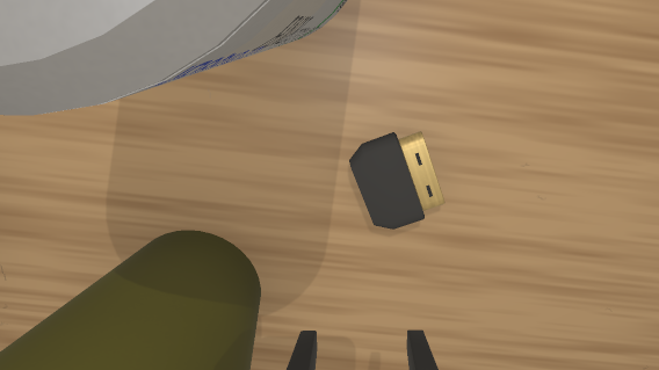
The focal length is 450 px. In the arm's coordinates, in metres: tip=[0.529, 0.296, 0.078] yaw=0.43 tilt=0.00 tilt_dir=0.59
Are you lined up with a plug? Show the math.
Plug: at (396, 179)
Where the gripper would land: (360, 224)
Error right in the image ≈ 0.012 m
Error up in the image ≈ 0.022 m
Image right, in the arm's axes = (cos(yaw), sin(yaw)) = (cos(0.43), sin(0.43)) = (0.909, 0.417)
Image up, in the arm's axes = (-sin(yaw), cos(yaw)) = (-0.417, 0.909)
Move = error right × image right + error up × image up = 0.012 × (0.909, 0.417) + 0.022 × (-0.417, 0.909) = (0.002, 0.025) m
New position = tip + move = (0.529, 0.296) + (0.002, 0.025) = (0.531, 0.321) m
Distance to move = √(0.002² + 0.025²) = 0.025 m
Lined up (within 0.02 m)? 0.025 ≥ 0.02, so no
